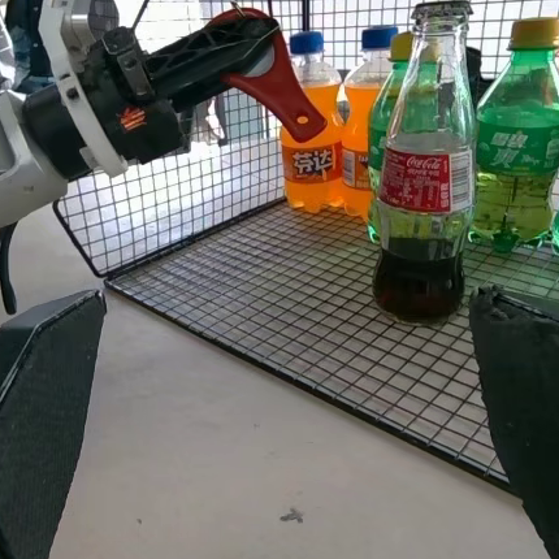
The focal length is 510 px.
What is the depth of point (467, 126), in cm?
27.0
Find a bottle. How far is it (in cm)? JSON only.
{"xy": [524, 112], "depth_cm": 33.6}
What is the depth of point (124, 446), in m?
0.248
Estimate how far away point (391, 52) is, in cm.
35.3
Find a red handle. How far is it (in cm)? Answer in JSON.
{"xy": [276, 89], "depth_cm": 27.7}
